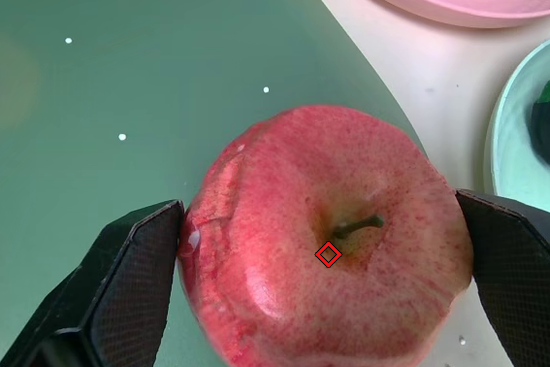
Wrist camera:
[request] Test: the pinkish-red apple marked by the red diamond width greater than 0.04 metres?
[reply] Yes
